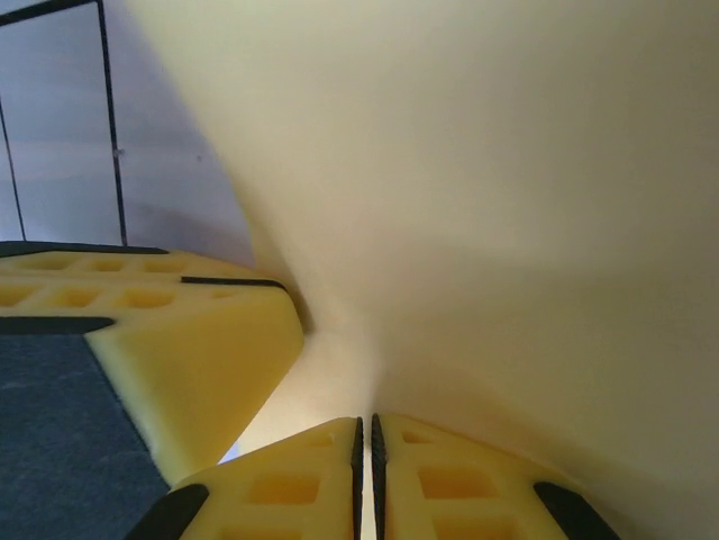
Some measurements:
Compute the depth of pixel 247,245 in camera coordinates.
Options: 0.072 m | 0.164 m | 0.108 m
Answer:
0.108 m
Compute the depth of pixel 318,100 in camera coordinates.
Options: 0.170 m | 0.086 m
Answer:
0.086 m
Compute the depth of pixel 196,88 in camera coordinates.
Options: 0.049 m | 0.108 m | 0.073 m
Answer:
0.108 m
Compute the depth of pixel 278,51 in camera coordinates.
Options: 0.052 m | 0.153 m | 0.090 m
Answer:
0.090 m
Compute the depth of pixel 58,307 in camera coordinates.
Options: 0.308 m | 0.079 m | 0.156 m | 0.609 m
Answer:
0.079 m
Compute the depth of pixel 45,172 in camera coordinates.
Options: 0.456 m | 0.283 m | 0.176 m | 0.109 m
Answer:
0.176 m
